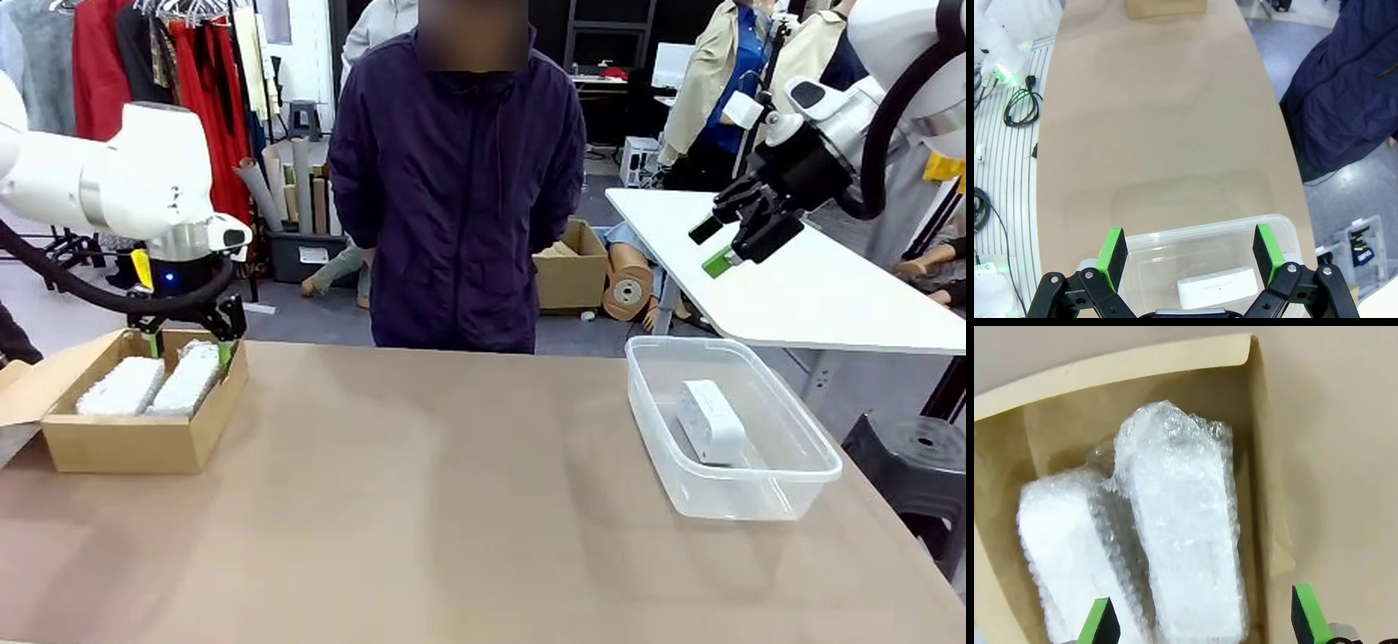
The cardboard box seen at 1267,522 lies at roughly 7.0 inches from the camera.
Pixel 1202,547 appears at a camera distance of 7.1 inches.
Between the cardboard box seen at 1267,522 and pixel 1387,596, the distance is 7.3 inches.
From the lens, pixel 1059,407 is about 9.3 inches away.
